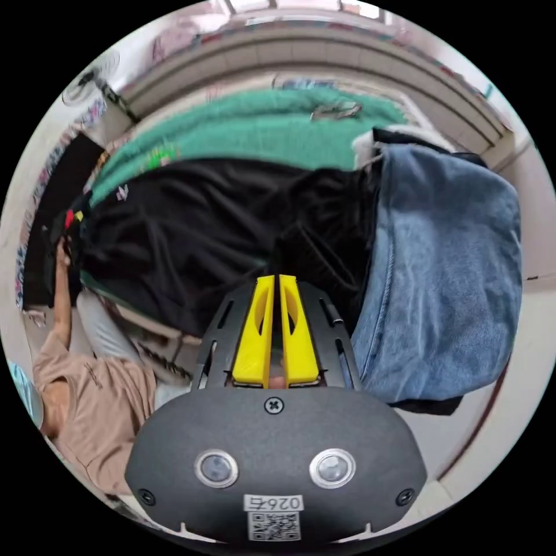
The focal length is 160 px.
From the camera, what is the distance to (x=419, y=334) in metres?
0.157

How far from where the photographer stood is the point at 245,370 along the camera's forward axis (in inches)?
2.39

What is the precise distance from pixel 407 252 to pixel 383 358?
0.433 ft

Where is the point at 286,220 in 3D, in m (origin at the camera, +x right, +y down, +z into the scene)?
(0.012, -0.111, 0.285)

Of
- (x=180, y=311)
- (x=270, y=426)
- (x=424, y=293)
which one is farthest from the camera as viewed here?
(x=180, y=311)

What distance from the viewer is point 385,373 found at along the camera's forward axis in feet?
0.511

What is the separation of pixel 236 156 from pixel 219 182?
83mm

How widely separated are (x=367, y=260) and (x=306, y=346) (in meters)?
0.190

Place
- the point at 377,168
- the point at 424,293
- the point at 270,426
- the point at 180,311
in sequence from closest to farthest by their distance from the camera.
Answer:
the point at 270,426 < the point at 424,293 < the point at 377,168 < the point at 180,311

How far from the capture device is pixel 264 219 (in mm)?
294

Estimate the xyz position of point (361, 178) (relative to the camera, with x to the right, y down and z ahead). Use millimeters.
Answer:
(135, -171, 220)

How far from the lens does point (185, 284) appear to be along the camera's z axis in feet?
0.960

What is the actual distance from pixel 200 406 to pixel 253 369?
26 mm

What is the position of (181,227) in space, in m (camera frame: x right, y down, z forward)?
(-0.215, -0.117, 0.307)

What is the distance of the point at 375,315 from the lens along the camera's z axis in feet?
0.570

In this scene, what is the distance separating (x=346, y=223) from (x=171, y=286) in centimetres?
34.6

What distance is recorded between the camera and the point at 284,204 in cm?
28.3

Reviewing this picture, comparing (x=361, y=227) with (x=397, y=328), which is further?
(x=361, y=227)

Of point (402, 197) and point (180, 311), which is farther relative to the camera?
point (180, 311)

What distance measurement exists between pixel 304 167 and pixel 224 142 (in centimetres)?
23.3

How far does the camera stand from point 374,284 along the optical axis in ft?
0.604

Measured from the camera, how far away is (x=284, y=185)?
28.3 centimetres

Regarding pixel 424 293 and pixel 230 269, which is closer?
pixel 424 293
